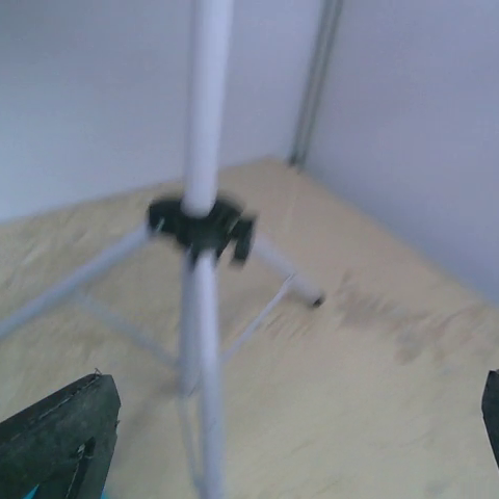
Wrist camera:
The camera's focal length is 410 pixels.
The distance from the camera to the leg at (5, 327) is 41.8 cm.
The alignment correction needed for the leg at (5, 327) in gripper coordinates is 30.5 cm left and 18.1 cm down.
